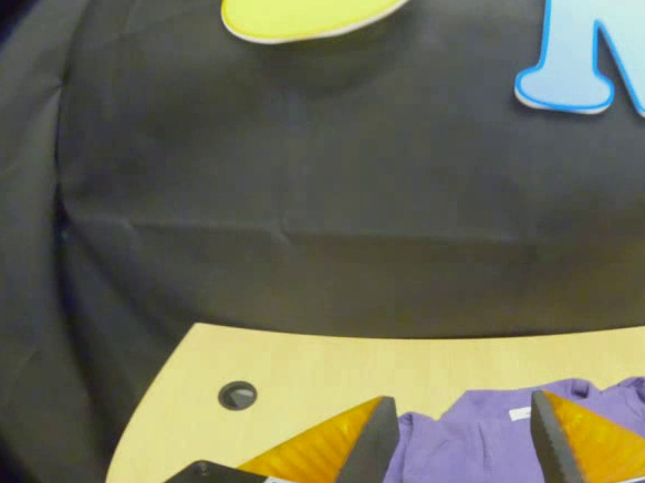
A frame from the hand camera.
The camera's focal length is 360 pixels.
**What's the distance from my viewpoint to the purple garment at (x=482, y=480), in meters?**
It's about 0.242 m away.

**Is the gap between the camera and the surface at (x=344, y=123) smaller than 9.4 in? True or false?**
false

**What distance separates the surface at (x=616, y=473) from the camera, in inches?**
2.0 in or so.

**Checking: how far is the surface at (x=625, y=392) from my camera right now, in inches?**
Its depth is about 10.6 in.

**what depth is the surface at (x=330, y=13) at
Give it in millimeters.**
The surface at (x=330, y=13) sits about 383 mm away.

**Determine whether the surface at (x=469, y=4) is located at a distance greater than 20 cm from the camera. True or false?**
true

